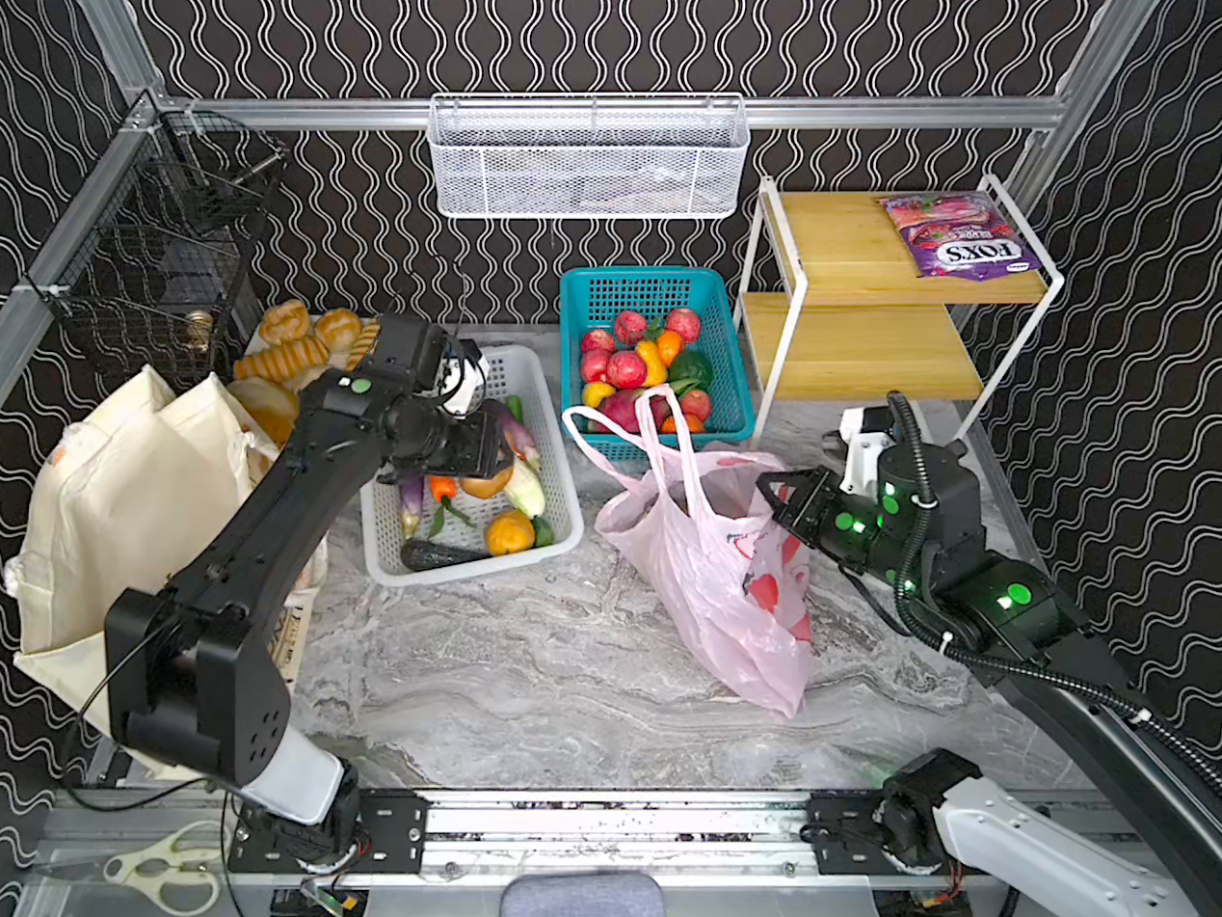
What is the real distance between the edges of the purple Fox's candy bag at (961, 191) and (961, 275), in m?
0.13
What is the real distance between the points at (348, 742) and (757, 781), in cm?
46.4
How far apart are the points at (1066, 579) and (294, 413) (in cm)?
110.5
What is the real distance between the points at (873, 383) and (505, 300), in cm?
60.1
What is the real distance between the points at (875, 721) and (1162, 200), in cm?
67.1
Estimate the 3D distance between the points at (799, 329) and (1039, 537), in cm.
53.4
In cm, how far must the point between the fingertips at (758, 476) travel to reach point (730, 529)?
7.1
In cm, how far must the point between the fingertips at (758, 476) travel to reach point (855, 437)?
10.8
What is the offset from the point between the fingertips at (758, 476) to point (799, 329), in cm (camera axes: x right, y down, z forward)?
7.1, -16.1, 9.1
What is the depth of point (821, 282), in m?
0.81
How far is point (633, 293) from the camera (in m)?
1.19
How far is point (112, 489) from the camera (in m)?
0.76
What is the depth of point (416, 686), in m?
0.86
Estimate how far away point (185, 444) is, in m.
0.79
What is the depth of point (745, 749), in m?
0.82
